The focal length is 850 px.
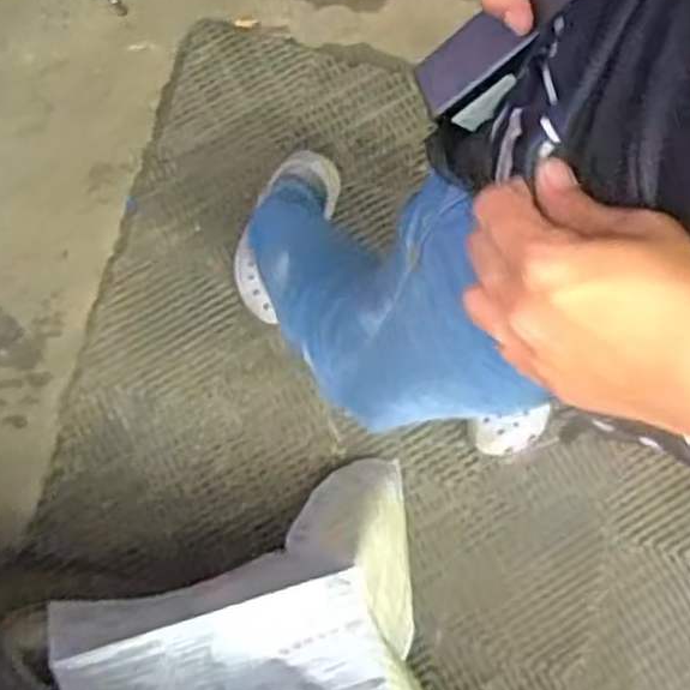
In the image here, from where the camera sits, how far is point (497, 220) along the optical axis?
1.186 ft

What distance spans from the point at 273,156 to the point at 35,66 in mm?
431

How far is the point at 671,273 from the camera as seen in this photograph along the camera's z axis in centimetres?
32.7

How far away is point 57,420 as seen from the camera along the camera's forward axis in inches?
50.71

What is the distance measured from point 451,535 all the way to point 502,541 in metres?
0.074

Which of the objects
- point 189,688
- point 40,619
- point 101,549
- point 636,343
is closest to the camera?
point 636,343

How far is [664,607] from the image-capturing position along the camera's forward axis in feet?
4.377

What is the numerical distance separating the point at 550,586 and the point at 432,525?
0.188 meters

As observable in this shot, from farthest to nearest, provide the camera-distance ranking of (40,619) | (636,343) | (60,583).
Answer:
1. (60,583)
2. (40,619)
3. (636,343)

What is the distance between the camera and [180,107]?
4.363 feet

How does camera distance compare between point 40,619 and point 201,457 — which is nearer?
point 40,619

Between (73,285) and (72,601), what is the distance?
1.518 feet

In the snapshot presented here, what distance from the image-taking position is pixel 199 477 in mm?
1290

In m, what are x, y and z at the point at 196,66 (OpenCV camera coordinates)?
(-0.243, -0.455, 1.332)

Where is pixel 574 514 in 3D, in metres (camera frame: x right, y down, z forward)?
(0.329, 0.235, 1.327)

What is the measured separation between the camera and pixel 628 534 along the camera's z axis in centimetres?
133.3

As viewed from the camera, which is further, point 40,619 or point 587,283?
point 40,619

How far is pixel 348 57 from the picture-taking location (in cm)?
135.1

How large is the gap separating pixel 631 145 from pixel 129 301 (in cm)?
104.9

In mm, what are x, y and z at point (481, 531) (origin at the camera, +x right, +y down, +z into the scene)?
(194, 258, 1315)

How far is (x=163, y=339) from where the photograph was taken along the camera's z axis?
1297mm

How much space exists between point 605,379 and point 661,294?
0.043 m
